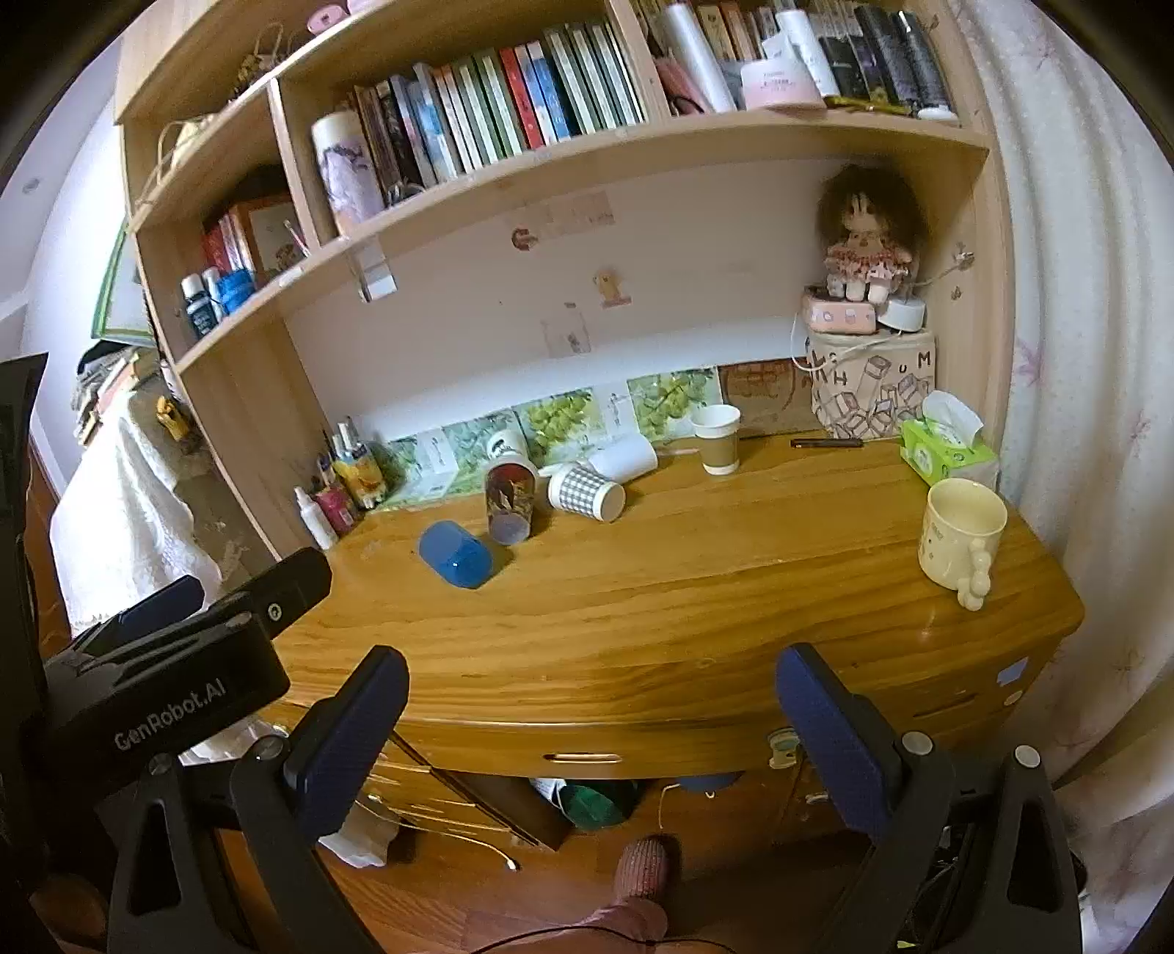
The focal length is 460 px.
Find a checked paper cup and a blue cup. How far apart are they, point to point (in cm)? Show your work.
Checked paper cup: pixel (585, 494), depth ≈ 58.2 cm
Blue cup: pixel (456, 552), depth ≈ 54.2 cm
Offset in the image plane ≈ 17.6 cm
Depth offset = 58.2 - 54.2 = 4.0 cm
Total distance = √(offset in the image plane² + depth offset²) = √(17.6² + 4.0²) = 18.0 cm
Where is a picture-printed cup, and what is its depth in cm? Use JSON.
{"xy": [508, 500], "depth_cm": 60.0}
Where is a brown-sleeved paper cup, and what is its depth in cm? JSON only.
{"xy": [717, 439], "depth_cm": 59.0}
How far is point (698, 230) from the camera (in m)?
0.58
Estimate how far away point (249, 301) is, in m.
0.41
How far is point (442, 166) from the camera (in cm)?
42.0
